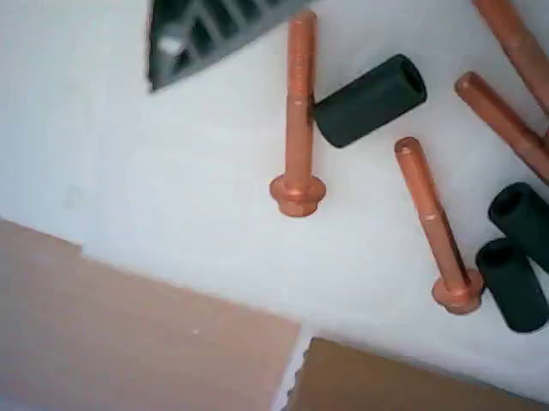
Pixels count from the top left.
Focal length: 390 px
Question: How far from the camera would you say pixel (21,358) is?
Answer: approximately 22.4cm

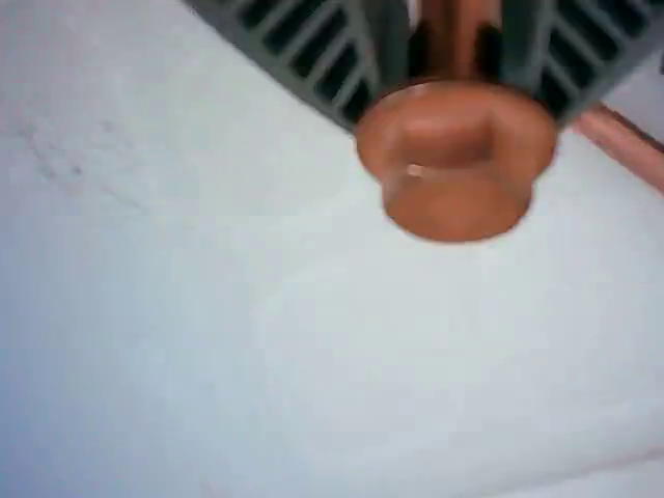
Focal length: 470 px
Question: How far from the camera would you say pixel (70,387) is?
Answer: approximately 22.3cm

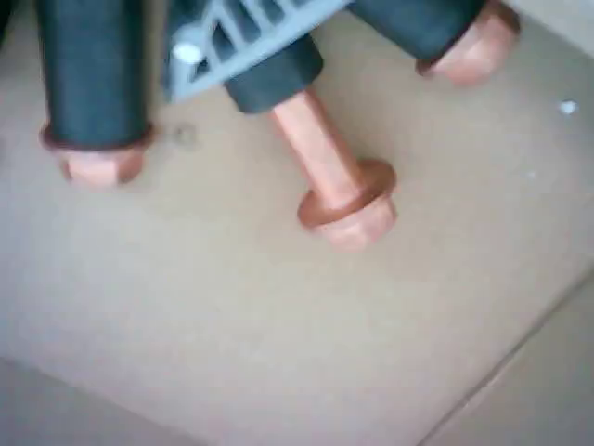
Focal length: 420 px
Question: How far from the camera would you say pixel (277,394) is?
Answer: approximately 25.9cm

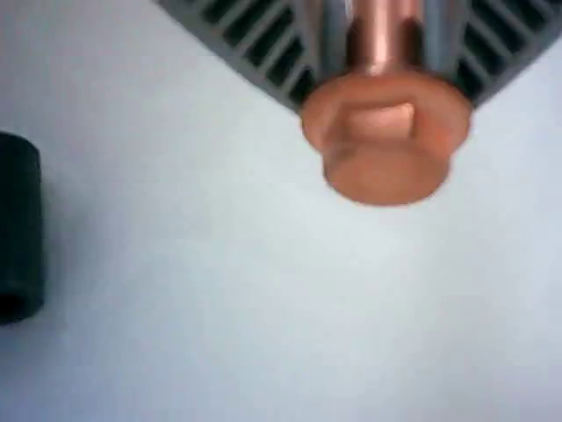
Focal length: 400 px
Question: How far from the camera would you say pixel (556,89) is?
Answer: approximately 14.6cm

